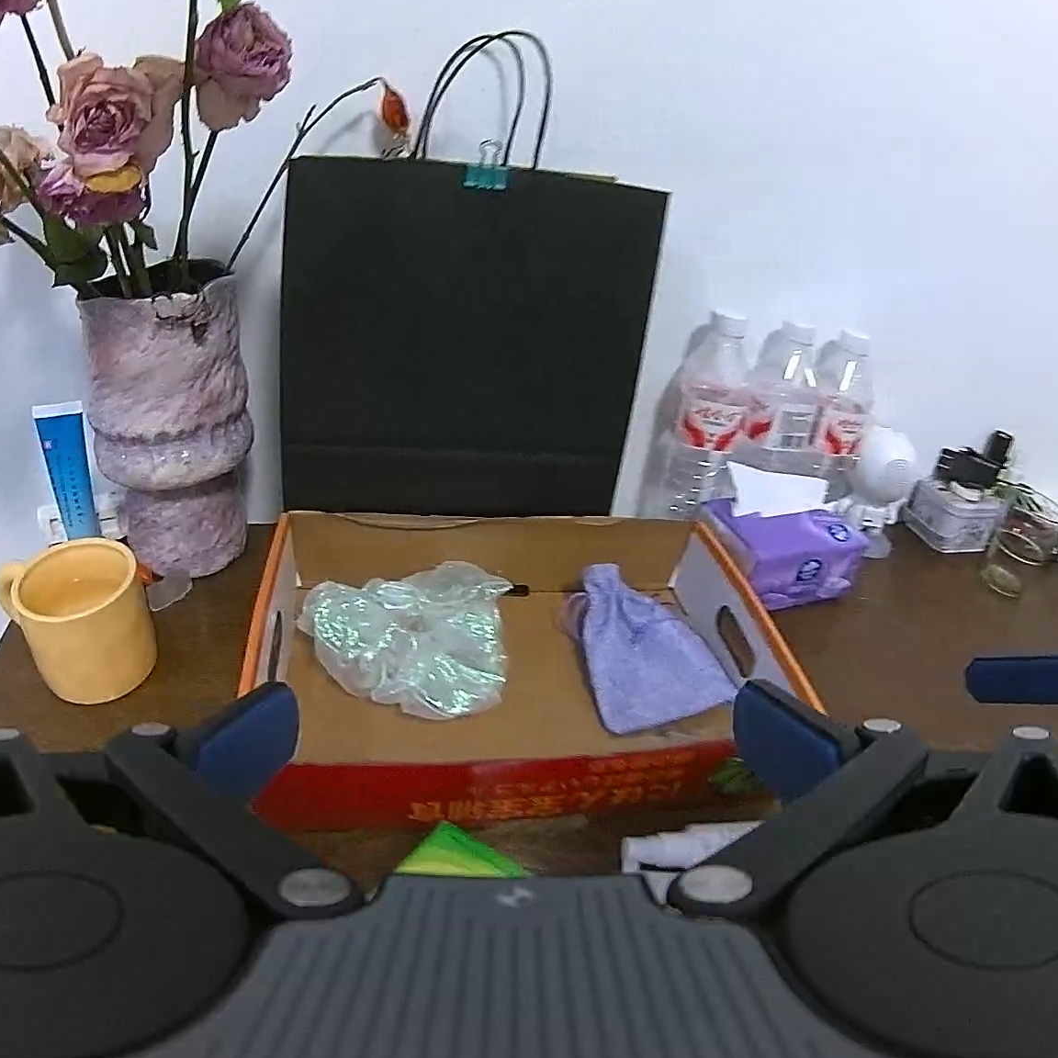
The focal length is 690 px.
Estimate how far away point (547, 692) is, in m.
0.47
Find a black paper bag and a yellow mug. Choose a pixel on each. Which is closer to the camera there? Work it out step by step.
Black paper bag: pixel (465, 334), depth ≈ 45.4 cm
Yellow mug: pixel (84, 624), depth ≈ 36.6 cm
Compare the depths: 36.6 < 45.4
Answer: yellow mug
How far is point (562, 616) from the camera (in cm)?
53.7
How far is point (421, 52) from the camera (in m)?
0.44
